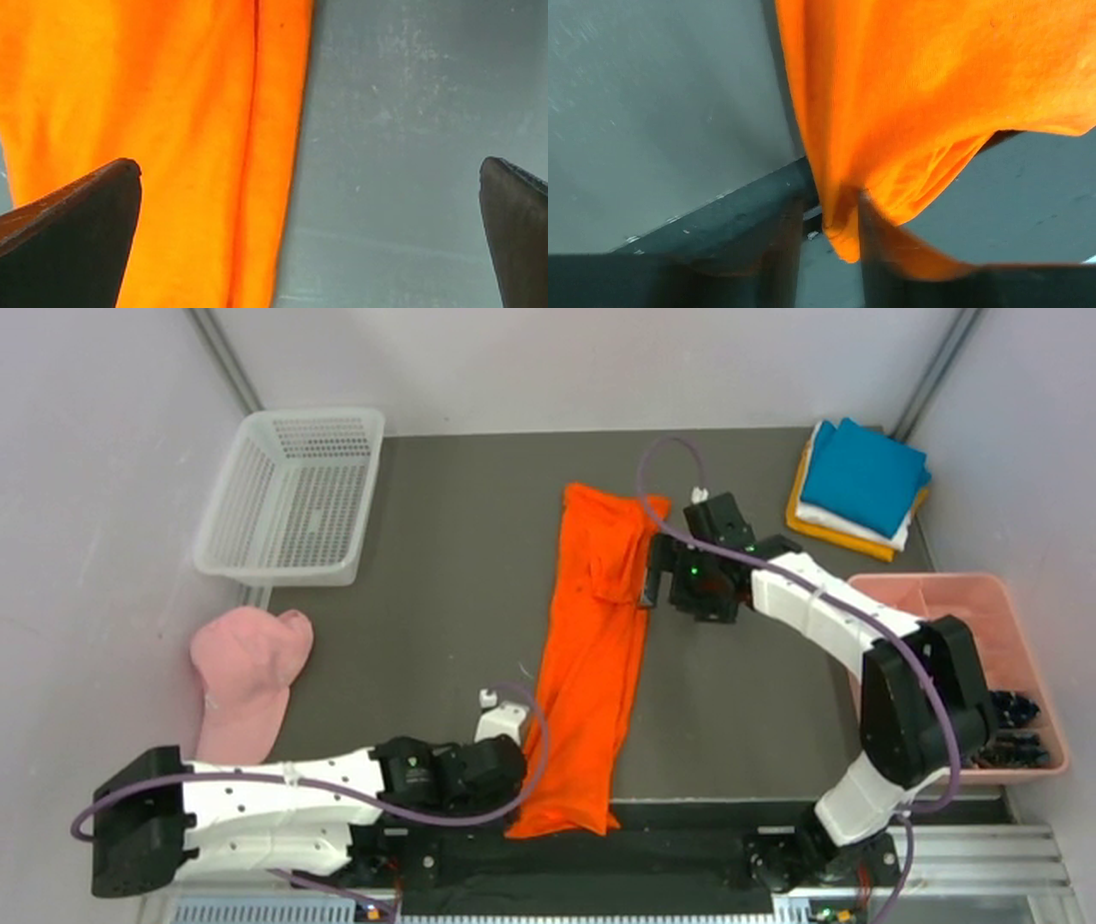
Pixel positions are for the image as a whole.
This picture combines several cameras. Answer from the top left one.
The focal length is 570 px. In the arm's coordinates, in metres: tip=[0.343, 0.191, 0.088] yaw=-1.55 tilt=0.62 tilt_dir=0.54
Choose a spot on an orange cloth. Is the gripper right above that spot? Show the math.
Orange cloth: at (132, 0)
Where the gripper would land: (376, 83)
Error right in the picture ≈ -0.089 m
Error up in the picture ≈ 0.029 m
Picture right, in the arm's axes = (cos(yaw), sin(yaw)) = (cos(-1.55), sin(-1.55)) = (0.021, -1.000)
Picture up, in the arm's axes = (-sin(yaw), cos(yaw)) = (1.000, 0.021)
Move = error right * picture right + error up * picture up = -0.089 * (0.021, -1.000) + 0.029 * (1.000, 0.021) = (0.027, 0.090) m
Target = tip + move = (0.343, 0.191) + (0.027, 0.090) = (0.370, 0.281) m
Length of the move = sqrt(0.027^2 + 0.090^2) = 0.094 m
Lined up (within 0.02 m)? 0.094 >= 0.02, so no
